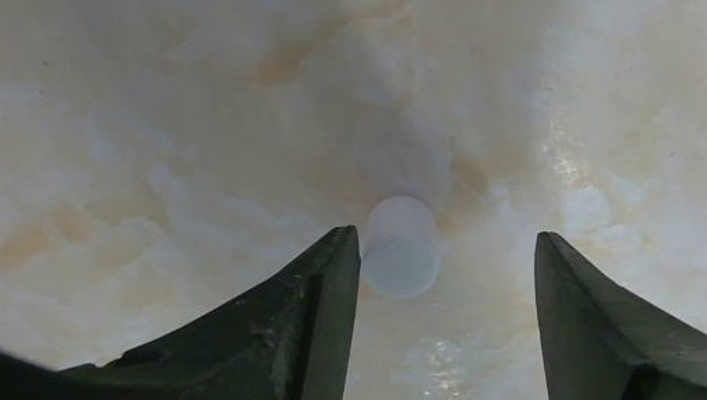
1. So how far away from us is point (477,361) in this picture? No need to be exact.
approx. 8 inches
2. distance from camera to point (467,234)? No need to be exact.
approx. 7 inches
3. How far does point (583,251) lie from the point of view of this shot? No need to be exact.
approx. 7 inches
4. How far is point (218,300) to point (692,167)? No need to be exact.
approx. 6 inches
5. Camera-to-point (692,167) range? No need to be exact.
approx. 6 inches
